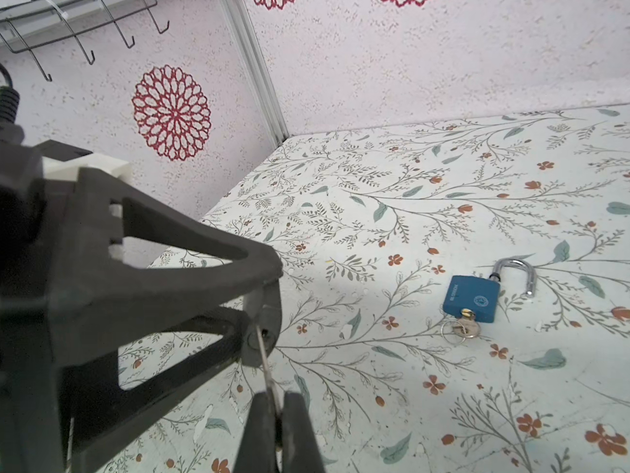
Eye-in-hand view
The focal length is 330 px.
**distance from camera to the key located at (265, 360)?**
13.0 centimeters

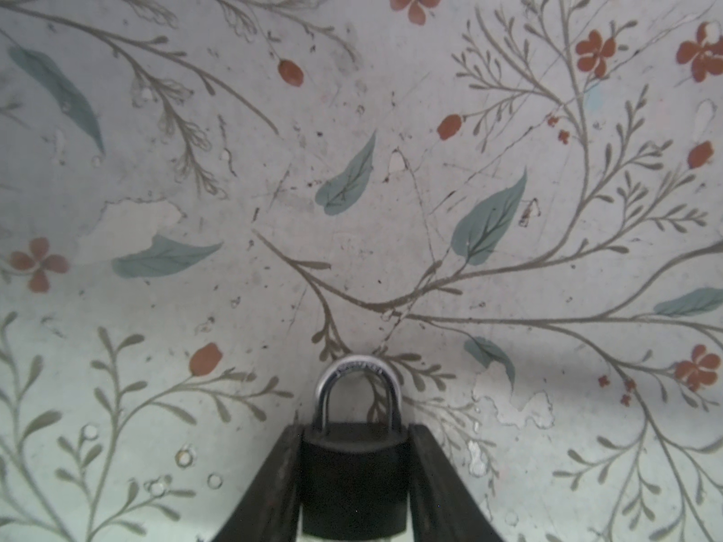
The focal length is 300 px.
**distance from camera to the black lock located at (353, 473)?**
8.0 centimeters

